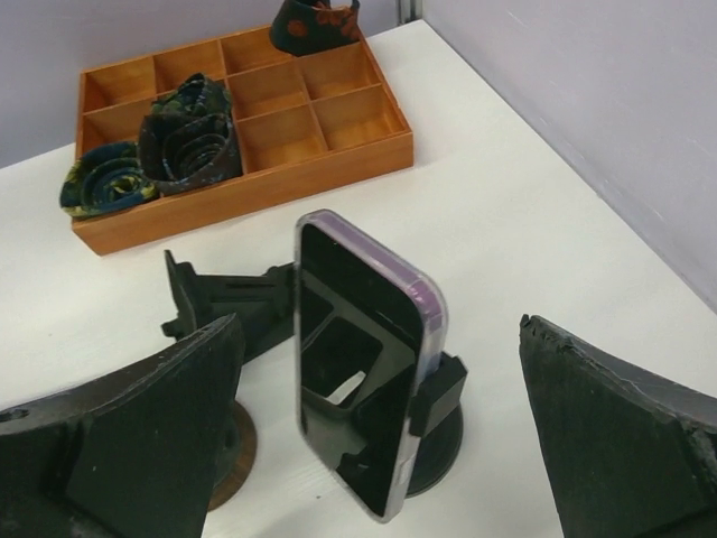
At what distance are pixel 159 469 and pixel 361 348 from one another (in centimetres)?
10.3

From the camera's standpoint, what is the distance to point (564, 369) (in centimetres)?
11.0

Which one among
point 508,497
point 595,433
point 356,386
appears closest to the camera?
point 595,433

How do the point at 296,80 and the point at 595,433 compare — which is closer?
the point at 595,433

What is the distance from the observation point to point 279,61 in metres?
0.638

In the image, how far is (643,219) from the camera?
0.454m

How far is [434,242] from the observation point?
1.558 feet

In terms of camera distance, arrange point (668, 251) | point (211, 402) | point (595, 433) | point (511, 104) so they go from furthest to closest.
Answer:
point (511, 104), point (668, 251), point (211, 402), point (595, 433)

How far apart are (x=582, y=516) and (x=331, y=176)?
0.443 meters

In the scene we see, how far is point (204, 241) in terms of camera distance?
507 mm

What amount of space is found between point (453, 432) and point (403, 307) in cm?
23.9

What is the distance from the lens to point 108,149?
0.510m

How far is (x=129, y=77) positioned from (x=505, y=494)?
629 millimetres

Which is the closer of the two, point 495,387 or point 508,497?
point 508,497

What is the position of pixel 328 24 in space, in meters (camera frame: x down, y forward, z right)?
(-0.279, 0.553, -0.033)

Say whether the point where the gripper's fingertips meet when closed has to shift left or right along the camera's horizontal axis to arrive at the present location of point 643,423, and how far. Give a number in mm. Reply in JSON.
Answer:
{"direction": "right", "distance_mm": 39}

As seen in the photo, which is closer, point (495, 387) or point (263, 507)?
point (263, 507)

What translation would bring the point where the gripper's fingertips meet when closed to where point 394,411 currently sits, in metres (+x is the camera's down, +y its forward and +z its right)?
(0.039, 0.039, 0.008)

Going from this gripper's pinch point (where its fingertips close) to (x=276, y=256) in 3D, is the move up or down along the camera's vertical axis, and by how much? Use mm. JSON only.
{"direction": "up", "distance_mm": 30}

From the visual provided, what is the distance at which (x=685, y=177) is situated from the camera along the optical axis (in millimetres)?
393

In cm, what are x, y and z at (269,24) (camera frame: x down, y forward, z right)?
(-31.8, 63.4, -11.4)

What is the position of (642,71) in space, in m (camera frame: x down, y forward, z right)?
(-0.165, 0.388, 0.237)

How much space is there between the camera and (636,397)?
0.080 meters

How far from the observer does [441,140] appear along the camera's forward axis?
0.548m

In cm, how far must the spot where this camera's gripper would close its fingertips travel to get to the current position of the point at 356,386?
6.4

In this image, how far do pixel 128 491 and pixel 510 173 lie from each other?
492 millimetres

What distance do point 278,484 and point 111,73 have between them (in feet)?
1.752
